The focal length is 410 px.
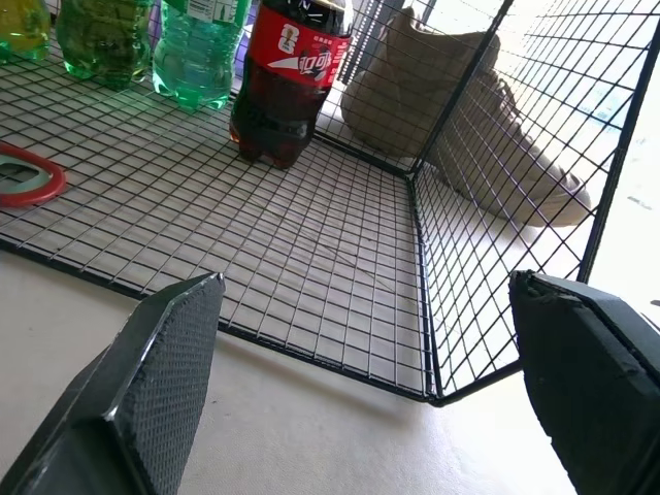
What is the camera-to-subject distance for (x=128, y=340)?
0.06 m

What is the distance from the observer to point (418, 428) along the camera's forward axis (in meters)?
0.17

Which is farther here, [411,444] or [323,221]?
[323,221]

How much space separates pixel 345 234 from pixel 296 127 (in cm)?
8.0

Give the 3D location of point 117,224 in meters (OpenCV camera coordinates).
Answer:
(-0.100, -0.011, 0.196)

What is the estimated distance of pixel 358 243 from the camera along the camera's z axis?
270 millimetres

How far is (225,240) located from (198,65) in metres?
0.15

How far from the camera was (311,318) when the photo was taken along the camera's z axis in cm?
19.7

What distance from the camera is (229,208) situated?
0.802 ft

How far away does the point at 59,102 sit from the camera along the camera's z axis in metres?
0.26

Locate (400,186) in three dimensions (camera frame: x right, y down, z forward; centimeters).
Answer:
(7.2, -5.7, 38.5)

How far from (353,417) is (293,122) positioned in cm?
18.8

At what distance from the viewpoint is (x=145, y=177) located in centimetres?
23.5

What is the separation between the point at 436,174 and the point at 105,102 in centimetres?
28.5

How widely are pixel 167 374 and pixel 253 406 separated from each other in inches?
3.60

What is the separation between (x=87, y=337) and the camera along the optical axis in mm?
147

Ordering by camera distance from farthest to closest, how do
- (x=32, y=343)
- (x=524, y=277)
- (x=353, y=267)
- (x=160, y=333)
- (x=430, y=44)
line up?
(x=430, y=44)
(x=353, y=267)
(x=32, y=343)
(x=524, y=277)
(x=160, y=333)

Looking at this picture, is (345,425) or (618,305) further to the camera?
(345,425)

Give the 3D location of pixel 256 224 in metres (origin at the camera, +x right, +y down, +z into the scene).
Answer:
(-0.040, -0.013, 0.243)

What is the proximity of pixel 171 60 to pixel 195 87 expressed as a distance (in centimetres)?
2.4

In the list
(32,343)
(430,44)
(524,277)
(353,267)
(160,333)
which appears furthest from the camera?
(430,44)

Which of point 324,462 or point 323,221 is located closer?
point 324,462

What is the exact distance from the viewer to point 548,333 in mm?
80
